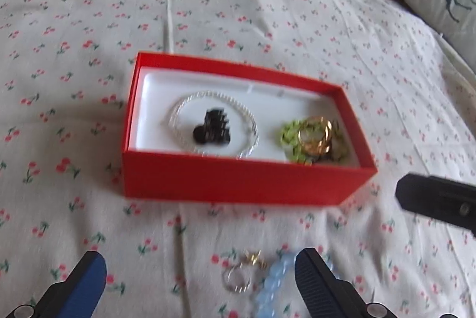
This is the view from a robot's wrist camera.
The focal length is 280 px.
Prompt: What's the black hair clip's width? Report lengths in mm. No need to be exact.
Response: About 23 millimeters

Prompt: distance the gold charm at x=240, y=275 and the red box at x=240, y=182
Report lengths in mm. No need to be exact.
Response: About 63 millimeters

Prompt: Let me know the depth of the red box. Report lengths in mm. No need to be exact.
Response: About 180 millimeters

